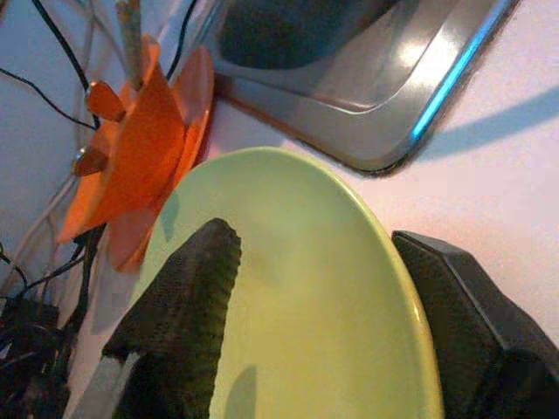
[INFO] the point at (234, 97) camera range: 28.2 cm.
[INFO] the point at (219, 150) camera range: 26.6 cm.
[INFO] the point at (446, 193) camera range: 11.4 cm.
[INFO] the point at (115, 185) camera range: 26.6 cm.
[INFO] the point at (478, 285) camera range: 6.9 cm.
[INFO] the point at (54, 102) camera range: 45.5 cm.
